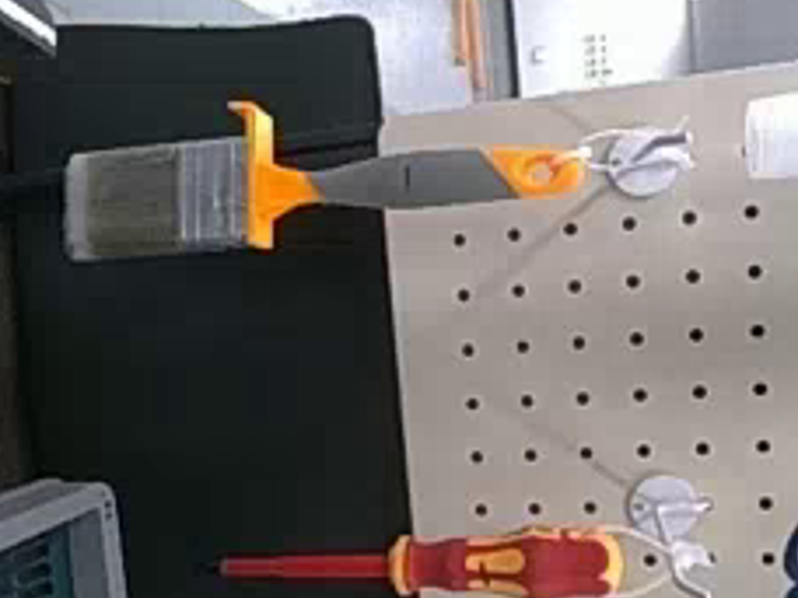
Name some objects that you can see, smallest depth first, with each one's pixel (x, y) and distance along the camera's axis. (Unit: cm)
- orange gray paintbrush: [201, 194], 33.3 cm
- white hook: [642, 162], 36.9 cm

